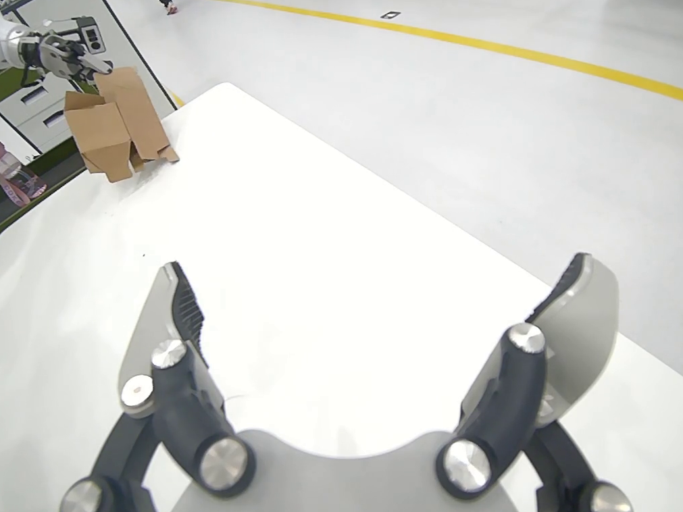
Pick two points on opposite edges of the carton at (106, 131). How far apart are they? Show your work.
Actual size ≈ 14.0 cm
Edges: (77, 146), (154, 109)
Size in pixels = sqrt((154 - 77)^2 + (146 - 109)^2) = 85 px
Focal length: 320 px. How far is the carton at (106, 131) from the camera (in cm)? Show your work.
Depth = focal length * actual size / size in pixels = 320 * 14.0 / 85 = 52.7 cm
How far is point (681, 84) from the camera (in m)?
1.342
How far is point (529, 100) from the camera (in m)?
1.462
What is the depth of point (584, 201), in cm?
108.4
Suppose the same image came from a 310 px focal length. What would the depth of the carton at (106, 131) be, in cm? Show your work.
Depth = focal length * actual size / size in pixels = 310 * 14.0 / 85 = 51.1 cm
